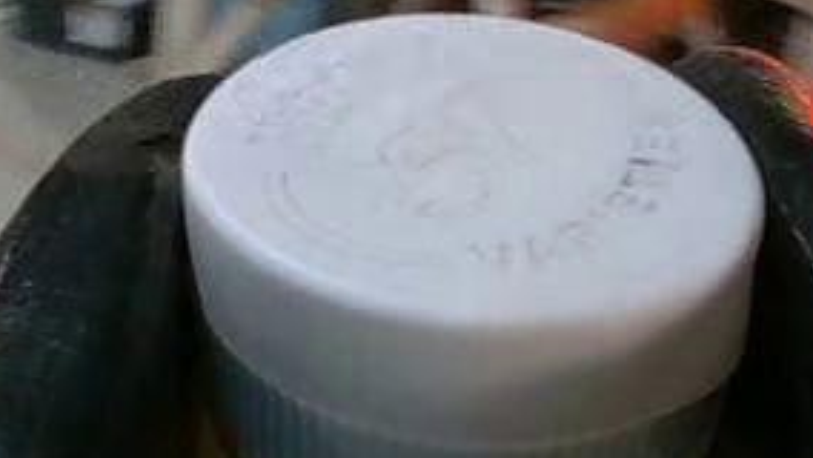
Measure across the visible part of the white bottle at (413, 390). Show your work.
Actual size ≈ 2.9 cm
Edge pixels: (216, 390), (717, 390)
Size in pixels = 717 - 216 = 501 px
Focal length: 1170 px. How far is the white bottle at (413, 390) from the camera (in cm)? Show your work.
Distance from the camera = focal length × actual size / size in pixels = 1170 × 2.9 / 501 = 6.8 cm
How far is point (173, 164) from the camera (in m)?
0.078
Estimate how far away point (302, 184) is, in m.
0.070
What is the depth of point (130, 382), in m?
0.061
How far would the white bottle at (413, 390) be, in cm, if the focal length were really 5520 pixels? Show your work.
Distance from the camera = focal length × actual size / size in pixels = 5520 × 2.9 / 501 = 32.0 cm
